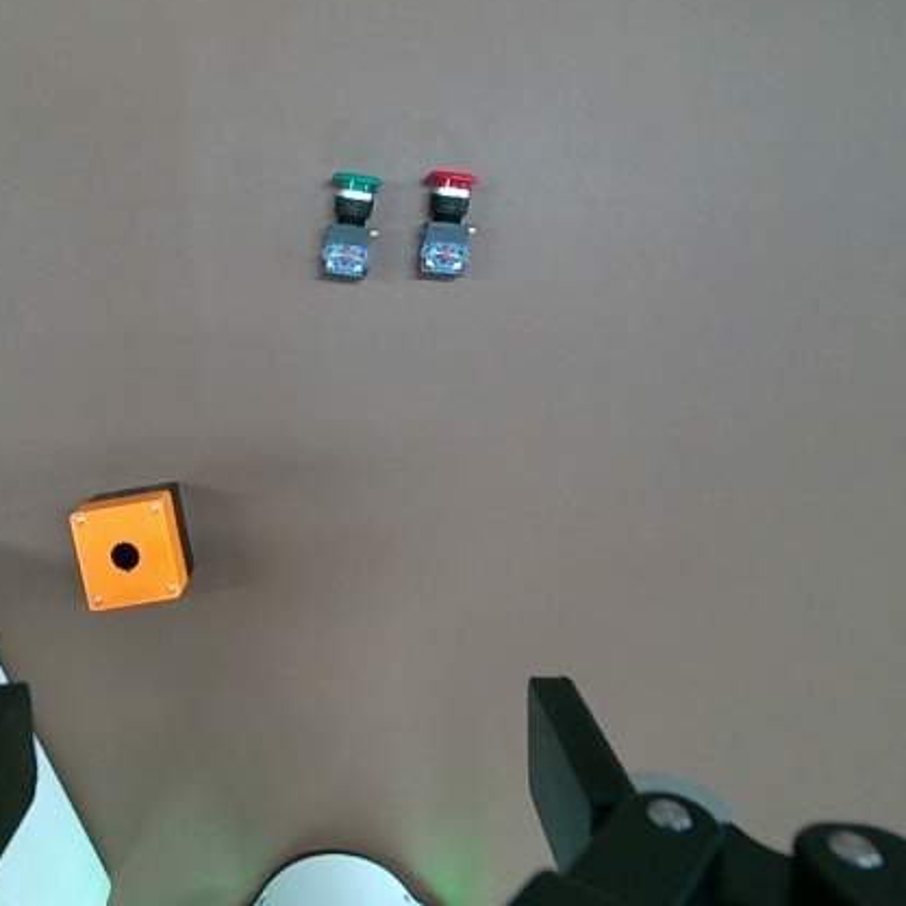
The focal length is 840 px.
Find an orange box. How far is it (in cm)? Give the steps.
Pixel: (131, 531)
Edges: (79, 558), (186, 538)
Span in pixels = sqrt((186 - 79)**2 + (558 - 538)**2) = 109 px
Physical span ~ 8.1 cm
Distance = focal length * physical span / span in pixels = 840 * 8.1 / 109 = 62.4 cm
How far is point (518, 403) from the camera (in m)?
0.68
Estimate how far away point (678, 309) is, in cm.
67.1
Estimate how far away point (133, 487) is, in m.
0.69
